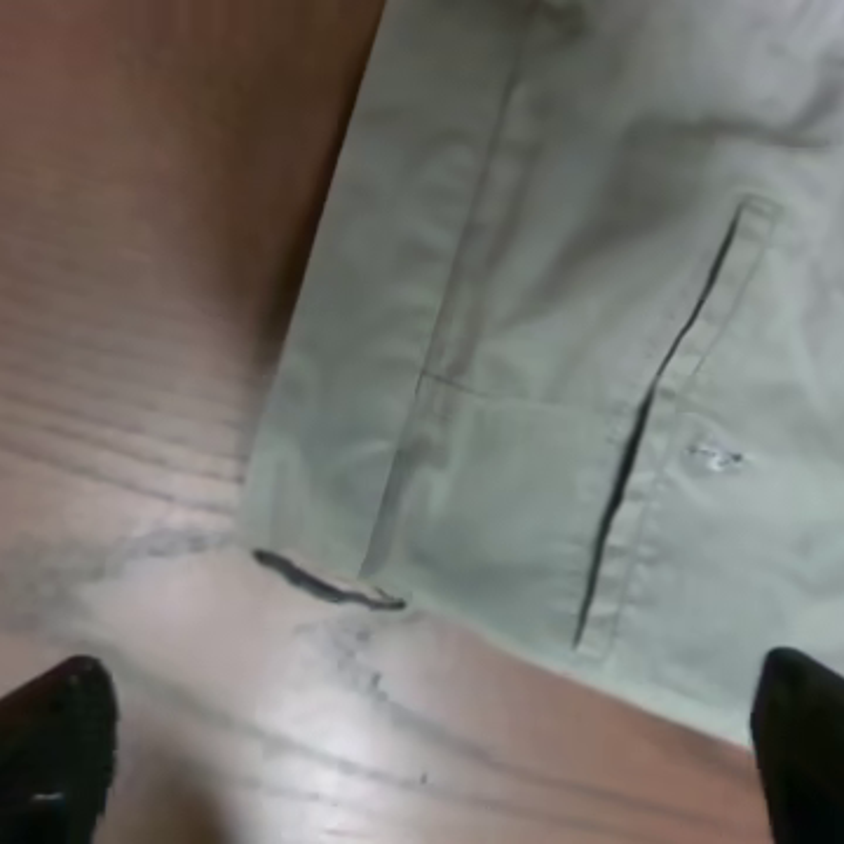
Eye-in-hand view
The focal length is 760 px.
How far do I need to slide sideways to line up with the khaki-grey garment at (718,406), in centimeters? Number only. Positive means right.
9.3
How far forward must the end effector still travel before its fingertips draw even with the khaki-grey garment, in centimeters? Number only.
14.3
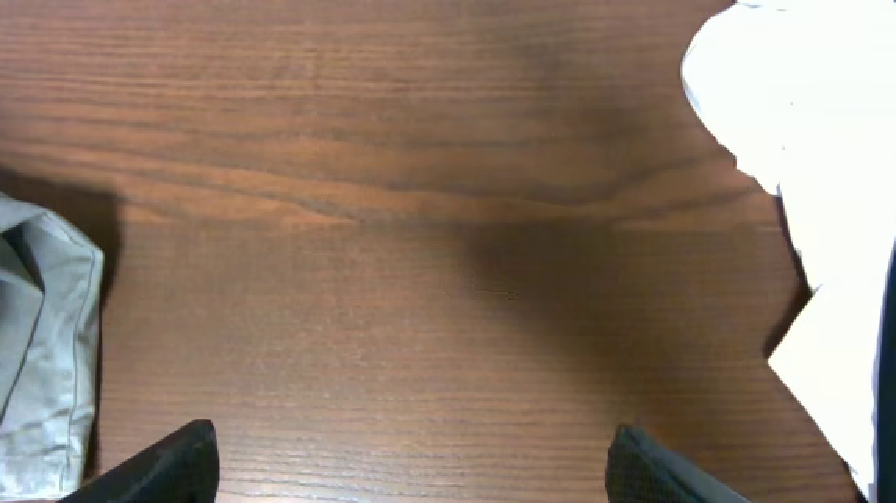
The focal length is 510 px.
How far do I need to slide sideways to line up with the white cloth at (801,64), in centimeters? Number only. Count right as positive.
20.6
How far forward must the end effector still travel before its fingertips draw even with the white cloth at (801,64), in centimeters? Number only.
22.1
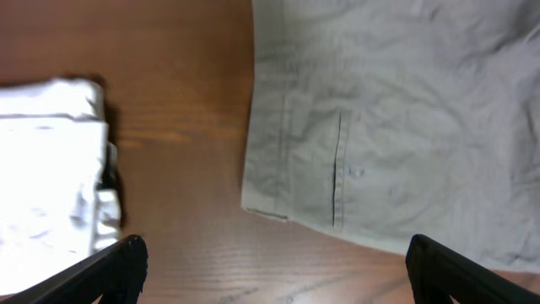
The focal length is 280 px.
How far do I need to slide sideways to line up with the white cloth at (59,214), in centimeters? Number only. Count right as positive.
-21.1
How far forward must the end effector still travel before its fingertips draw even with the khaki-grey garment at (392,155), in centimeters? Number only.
23.1
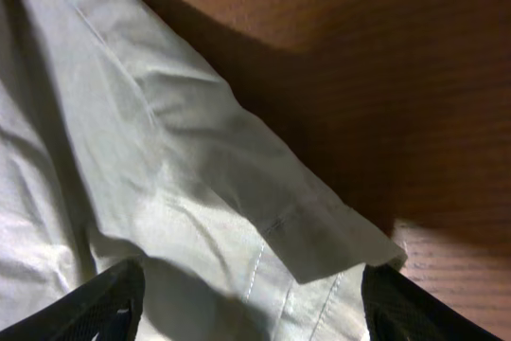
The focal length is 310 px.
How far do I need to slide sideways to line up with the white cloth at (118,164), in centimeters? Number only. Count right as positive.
-6.9
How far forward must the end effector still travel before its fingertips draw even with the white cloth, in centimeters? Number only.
7.0
